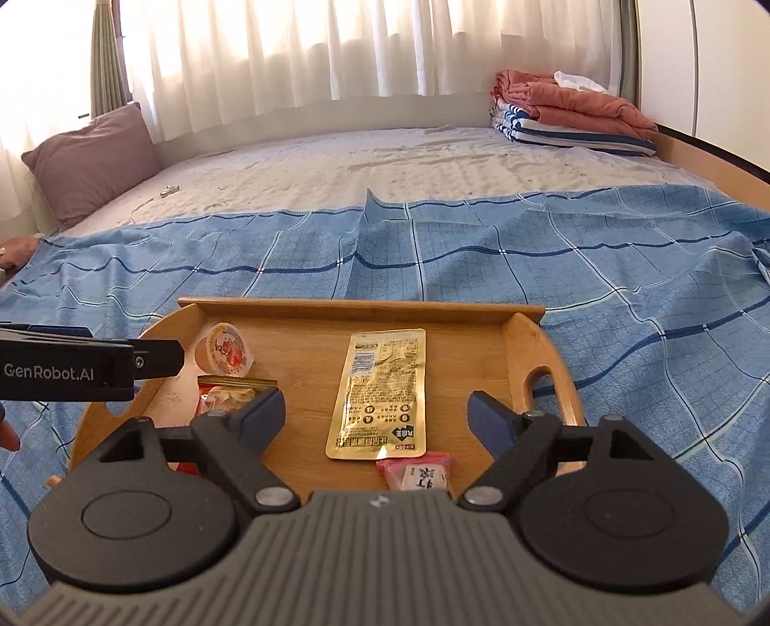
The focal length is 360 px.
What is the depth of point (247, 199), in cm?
72.7
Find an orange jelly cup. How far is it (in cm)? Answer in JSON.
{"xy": [224, 357], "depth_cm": 26.9}
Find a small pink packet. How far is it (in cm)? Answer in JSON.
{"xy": [417, 475], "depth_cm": 18.3}
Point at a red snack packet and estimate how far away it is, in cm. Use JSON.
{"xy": [231, 393], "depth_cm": 22.5}
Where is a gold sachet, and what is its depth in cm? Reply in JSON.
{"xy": [380, 390], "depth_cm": 25.7}
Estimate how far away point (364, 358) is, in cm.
28.9
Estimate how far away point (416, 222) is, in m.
0.493
